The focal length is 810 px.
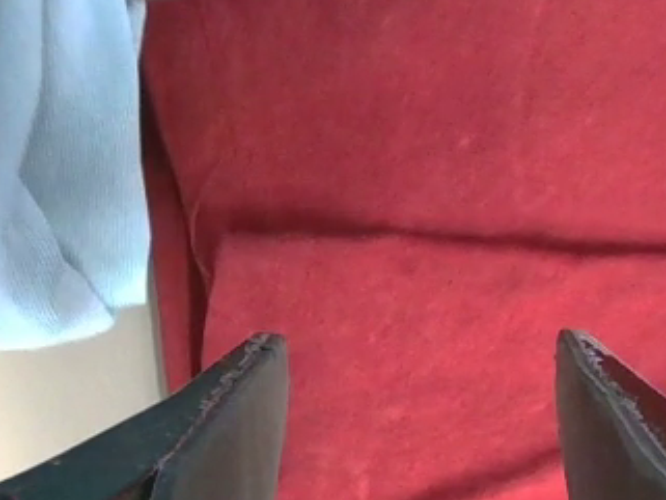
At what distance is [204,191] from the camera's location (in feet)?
0.611

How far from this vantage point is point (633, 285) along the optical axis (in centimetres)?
20.5

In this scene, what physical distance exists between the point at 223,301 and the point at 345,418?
46 millimetres

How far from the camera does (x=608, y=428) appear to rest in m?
0.102

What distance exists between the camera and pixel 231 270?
0.633 ft

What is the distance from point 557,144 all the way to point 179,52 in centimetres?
8.8

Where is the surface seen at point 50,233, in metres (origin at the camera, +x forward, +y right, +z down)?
(0.141, -0.047, -0.003)

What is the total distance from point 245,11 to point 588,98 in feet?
0.263

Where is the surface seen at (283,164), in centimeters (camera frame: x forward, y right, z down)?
(18.5, -1.1, -1.9)

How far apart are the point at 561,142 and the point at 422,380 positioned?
71 millimetres

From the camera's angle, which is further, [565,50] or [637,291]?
[637,291]

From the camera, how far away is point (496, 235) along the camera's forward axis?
19.7 centimetres

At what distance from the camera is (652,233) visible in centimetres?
20.0

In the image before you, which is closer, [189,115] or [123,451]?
[123,451]

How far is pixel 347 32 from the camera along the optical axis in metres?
0.174

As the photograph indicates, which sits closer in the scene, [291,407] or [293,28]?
[293,28]

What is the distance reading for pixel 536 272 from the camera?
0.658ft

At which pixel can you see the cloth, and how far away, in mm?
(611,164), 192 mm
